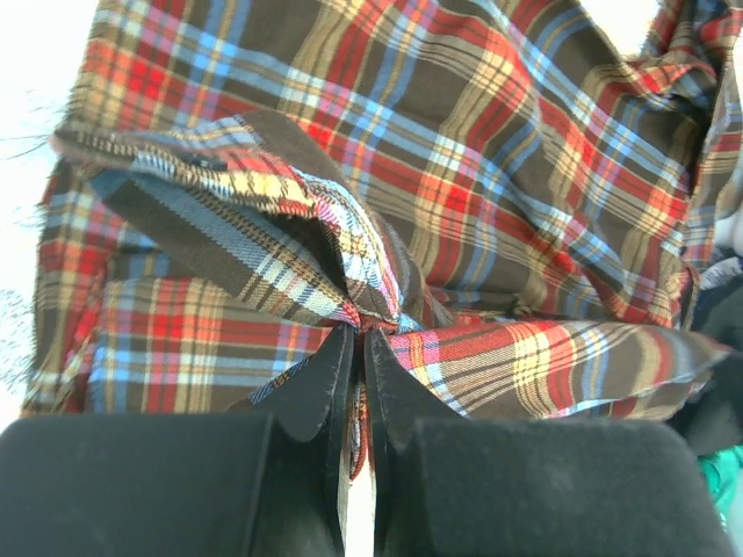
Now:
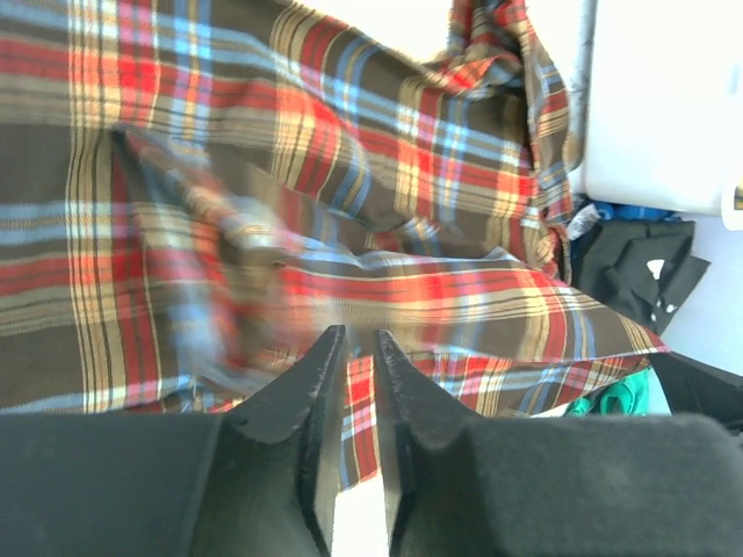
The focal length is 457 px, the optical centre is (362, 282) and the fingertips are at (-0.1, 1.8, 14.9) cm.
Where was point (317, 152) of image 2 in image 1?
[503, 100]
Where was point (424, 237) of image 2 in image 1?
[565, 224]
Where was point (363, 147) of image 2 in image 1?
[540, 114]
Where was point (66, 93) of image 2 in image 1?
out of view
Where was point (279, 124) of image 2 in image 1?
[481, 61]
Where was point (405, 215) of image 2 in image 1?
[556, 194]
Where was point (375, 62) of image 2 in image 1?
[574, 41]
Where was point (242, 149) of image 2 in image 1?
[444, 72]
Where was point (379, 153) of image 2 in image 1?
[550, 126]
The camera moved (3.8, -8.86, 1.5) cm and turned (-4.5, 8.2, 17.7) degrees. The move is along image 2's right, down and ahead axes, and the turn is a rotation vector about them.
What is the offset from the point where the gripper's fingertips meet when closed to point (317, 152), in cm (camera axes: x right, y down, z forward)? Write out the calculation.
In image 1: (503, 100)
Lens distortion: small
Corrected for the turn = (503, 100) rotated by (4.5, -8.2, -17.7) degrees = (371, 37)
Shift in y = 37 - 152 = -115 px
Pixels from centre = 37 - 282 = -245 px
Depth = (focal length × move down - pixels from centre × move ahead) / shift = (457 × (-8.86) - (-245) × 1.5) / (-115) = (-4049.02 - (-367.5)) / (-115) = -3681.52 / (-115) = 32.0 cm
Right of the camera = (x - centre x) × depth / focal length = (317 - 362) × 32.0 / 457 = -3.2 cm
Down from the camera = (y - centre y) × depth / focal length = (152 - 282) × 32.0 / 457 = -9.1 cm
Offset = (right, down, depth) - fingertips = (-3.2, -9.1, 32.0) - (-0.1, 1.8, 14.9) = (-3.1, -10.9, 17.1) cm
Between the fingers? no
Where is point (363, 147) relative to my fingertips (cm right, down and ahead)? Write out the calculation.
In image 1: (540, 114)
Lens distortion: small
Corrected for the turn = (540, 114) rotated by (4.5, -8.2, -17.7) degrees = (410, 43)
Shift in y = 43 - 147 = -104 px
Pixels from centre = 43 - 282 = -239 px
Depth = (focal length × move down - pixels from centre × move ahead) / shift = (457 × (-8.86) - (-239) × 1.5) / (-104) = (-4049.02 - (-358.5)) / (-104) = -3690.52 / (-104) = 35.5 cm
Right of the camera = (x - centre x) × depth / focal length = (363 - 362) × 35.5 / 457 = 0.1 cm
Down from the camera = (y - centre y) × depth / focal length = (147 - 282) × 35.5 / 457 = -10.5 cm
Offset = (right, down, depth) - fingertips = (0.1, -10.5, 35.5) - (-0.1, 1.8, 14.9) = (0.2, -12.3, 20.6) cm
Between the fingers? no
